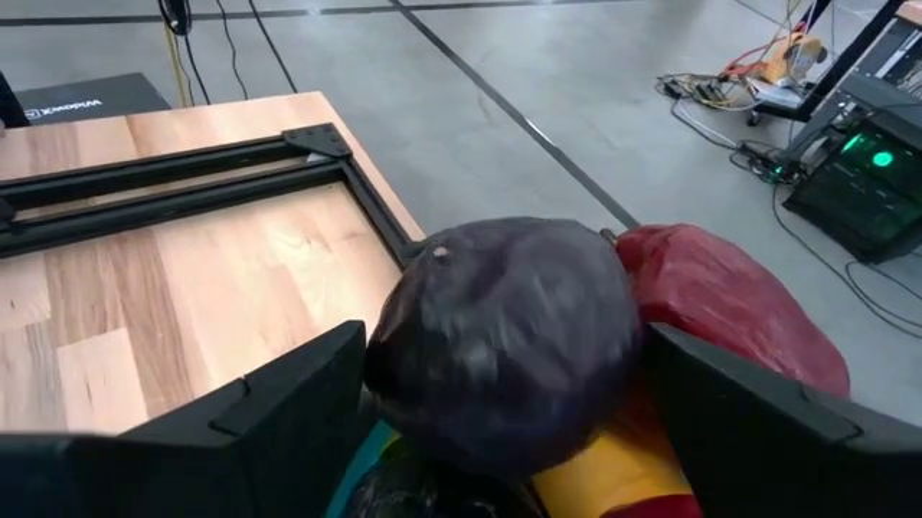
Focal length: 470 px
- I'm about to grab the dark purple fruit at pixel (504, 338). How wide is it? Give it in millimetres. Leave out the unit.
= 53
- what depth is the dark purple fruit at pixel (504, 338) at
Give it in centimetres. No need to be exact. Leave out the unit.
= 9
